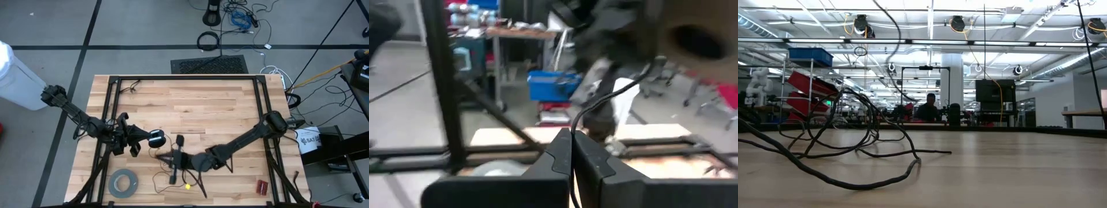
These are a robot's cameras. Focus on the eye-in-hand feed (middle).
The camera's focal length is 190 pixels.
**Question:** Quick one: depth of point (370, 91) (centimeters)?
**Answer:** 262.6

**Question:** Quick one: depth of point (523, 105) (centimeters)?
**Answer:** 255.1

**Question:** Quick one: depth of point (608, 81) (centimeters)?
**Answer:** 18.7

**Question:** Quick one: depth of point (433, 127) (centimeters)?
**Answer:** 194.6

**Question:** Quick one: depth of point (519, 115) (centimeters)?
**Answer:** 230.6

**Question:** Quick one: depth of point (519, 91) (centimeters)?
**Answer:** 300.4

